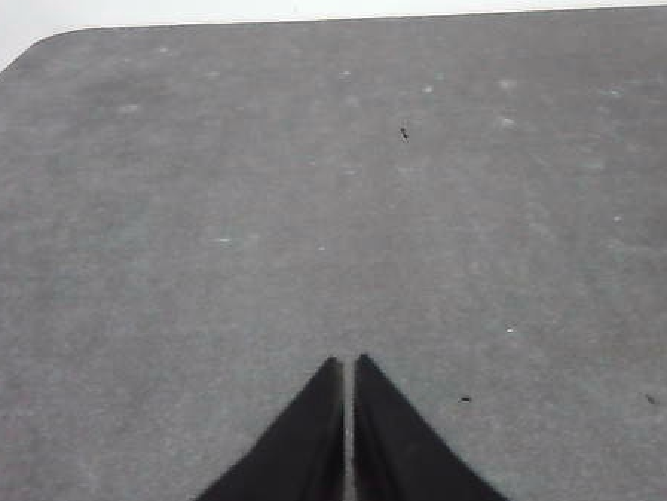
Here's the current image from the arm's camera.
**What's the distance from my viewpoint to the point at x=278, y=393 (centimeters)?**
28.0 centimeters

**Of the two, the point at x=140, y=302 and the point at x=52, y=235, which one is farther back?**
the point at x=52, y=235

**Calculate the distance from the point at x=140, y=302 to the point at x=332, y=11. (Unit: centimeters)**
45.8 centimeters

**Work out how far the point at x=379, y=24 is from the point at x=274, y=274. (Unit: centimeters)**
42.3 centimeters

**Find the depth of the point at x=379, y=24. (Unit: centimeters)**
68.2 centimeters

